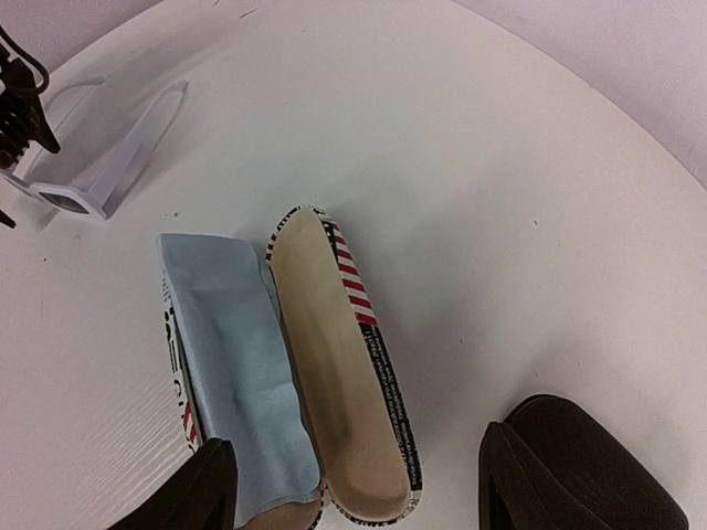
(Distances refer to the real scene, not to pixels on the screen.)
Measured point to point, the spot at x=160, y=361 and the spot at x=286, y=42 are 30.0 cm apart.
Of the two, the spot at x=286, y=42 and the spot at x=139, y=299, the one nearest the camera is the spot at x=139, y=299.
The distance between the lens and the spot at x=130, y=501 is 16.9 cm.
Relative to the camera, the spot at x=397, y=192 sits at a depth of 24.6 cm.
The distance of the spot at x=139, y=299 from the spot at x=219, y=275 is about 7.8 cm.
